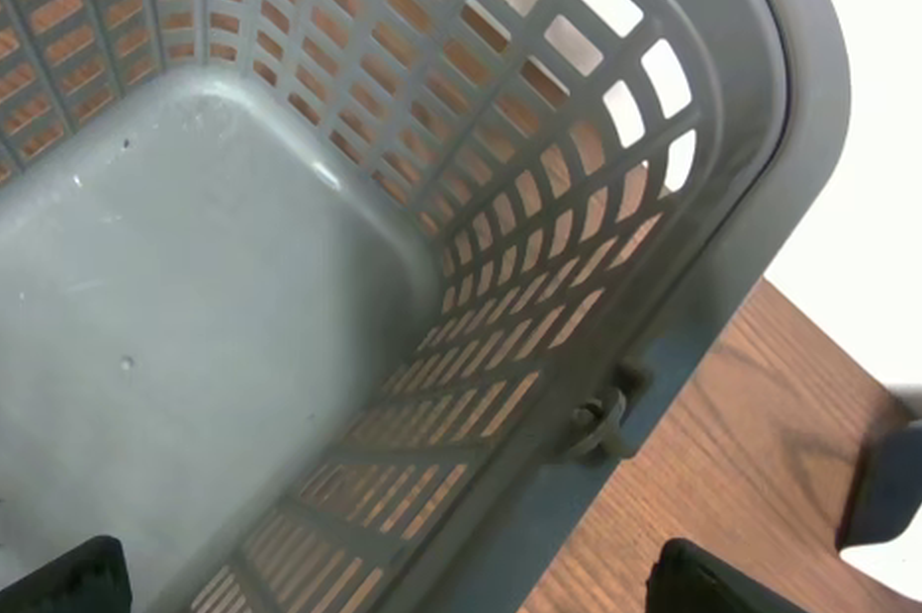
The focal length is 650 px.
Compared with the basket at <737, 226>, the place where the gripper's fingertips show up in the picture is lower.
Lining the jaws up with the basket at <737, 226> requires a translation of 87 mm to the right and 30 mm up.
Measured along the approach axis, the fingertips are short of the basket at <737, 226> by 84 mm.
